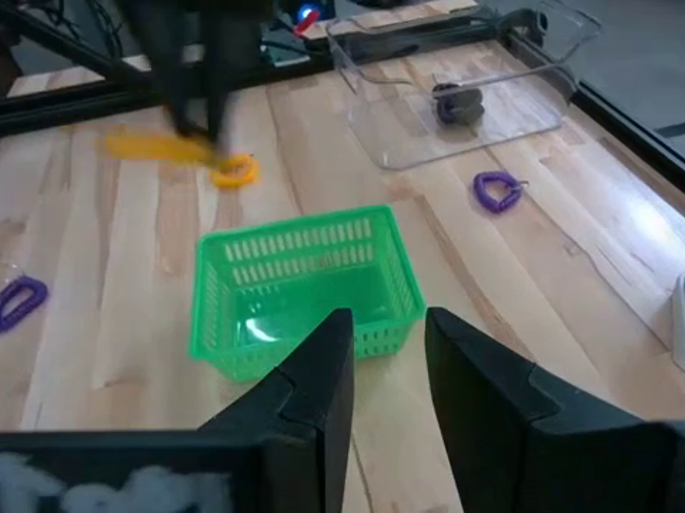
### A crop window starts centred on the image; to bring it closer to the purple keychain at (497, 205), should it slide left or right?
Right

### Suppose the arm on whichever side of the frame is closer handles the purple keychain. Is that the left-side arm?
No

